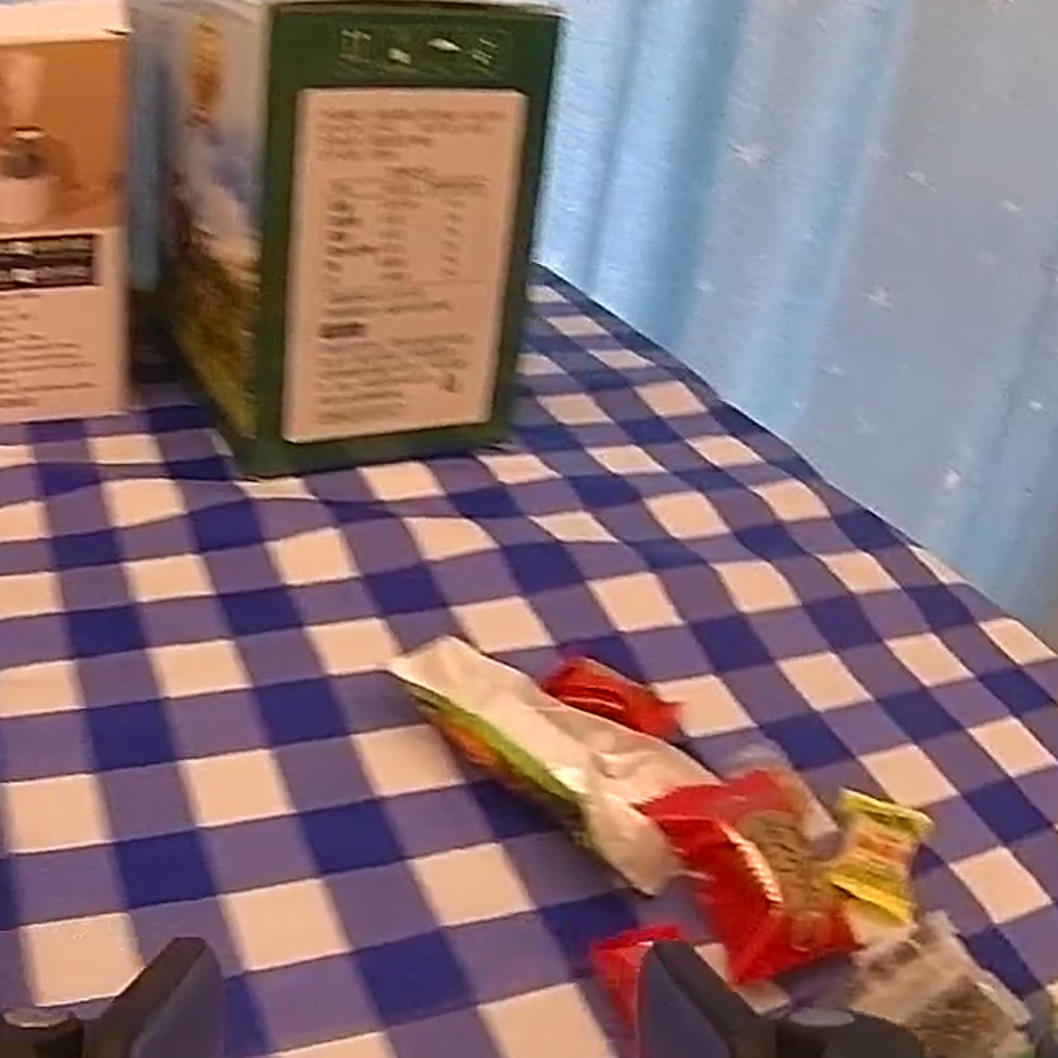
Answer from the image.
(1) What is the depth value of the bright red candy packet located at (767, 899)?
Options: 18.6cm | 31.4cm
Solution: 31.4cm
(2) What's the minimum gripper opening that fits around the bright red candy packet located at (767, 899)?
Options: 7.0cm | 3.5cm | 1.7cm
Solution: 3.5cm
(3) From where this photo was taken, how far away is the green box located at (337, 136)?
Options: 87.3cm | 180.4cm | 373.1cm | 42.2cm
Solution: 42.2cm
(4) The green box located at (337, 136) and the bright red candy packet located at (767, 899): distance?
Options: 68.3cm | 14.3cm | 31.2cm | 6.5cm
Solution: 31.2cm
